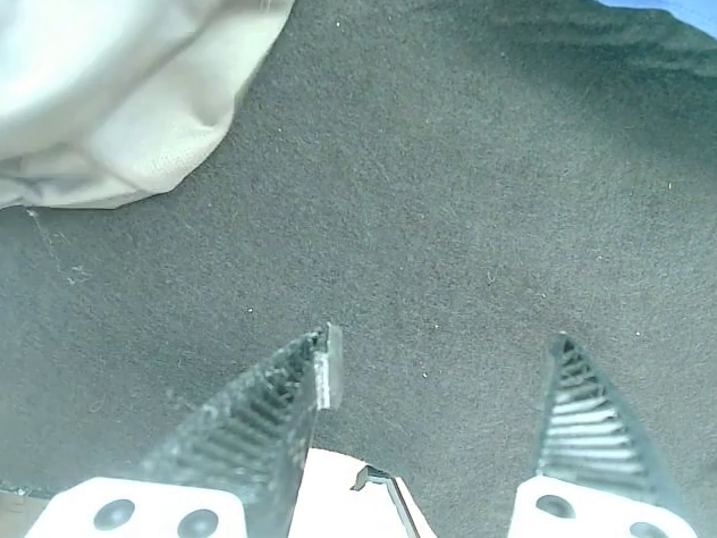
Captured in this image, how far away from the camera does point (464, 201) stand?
0.212 metres

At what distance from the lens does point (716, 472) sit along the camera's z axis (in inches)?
10.14

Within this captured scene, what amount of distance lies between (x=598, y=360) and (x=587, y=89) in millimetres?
119

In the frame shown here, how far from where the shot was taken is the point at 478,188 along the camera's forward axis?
8.25 inches

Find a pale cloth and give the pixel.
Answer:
[121,98]

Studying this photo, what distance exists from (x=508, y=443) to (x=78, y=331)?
21.2 cm

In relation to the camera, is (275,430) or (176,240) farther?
(176,240)

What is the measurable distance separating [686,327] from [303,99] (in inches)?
7.53

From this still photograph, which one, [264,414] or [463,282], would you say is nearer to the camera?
[264,414]

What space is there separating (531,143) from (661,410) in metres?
0.144

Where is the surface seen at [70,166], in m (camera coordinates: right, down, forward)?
(-0.117, -0.042, 0.208)

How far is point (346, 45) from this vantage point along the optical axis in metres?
0.192

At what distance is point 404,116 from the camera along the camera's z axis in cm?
20.1

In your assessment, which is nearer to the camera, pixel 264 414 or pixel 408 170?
pixel 264 414

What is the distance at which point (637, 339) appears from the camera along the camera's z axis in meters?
0.232

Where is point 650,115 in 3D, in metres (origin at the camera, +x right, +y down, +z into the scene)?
(0.111, -0.058, 0.197)

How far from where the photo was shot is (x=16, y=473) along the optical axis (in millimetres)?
276

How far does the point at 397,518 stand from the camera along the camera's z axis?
0.274 m
